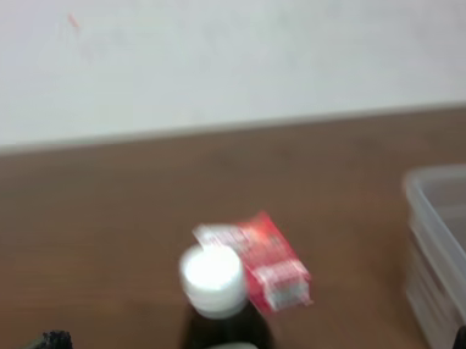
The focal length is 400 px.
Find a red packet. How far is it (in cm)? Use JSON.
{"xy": [278, 275], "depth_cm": 29.6}
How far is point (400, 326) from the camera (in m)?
0.288
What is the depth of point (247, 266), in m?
0.301
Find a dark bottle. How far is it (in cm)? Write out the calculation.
Pixel: (227, 342)
Endpoints: (185, 330), (267, 329)
Size in pixels = sqrt((267 - 185)^2 + (330 - 329)^2) = 82 px
Physical size ≈ 4.6 cm
Depth = focal length * physical size / size in pixels = 400 * 4.6 / 82 = 22.4 cm
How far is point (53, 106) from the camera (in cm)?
58.0
